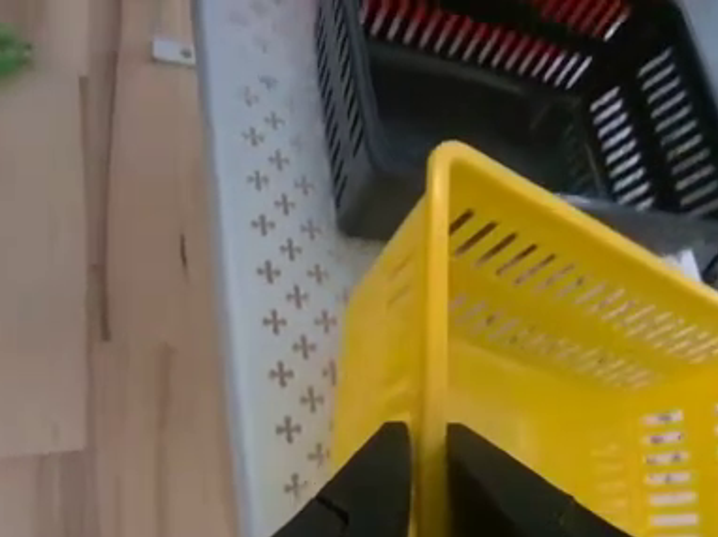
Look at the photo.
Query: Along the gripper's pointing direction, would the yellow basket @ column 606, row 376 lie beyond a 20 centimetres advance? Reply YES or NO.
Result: NO
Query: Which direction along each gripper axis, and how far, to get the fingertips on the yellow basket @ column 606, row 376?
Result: 7.0 centimetres right; 2.9 centimetres down; 9.8 centimetres forward
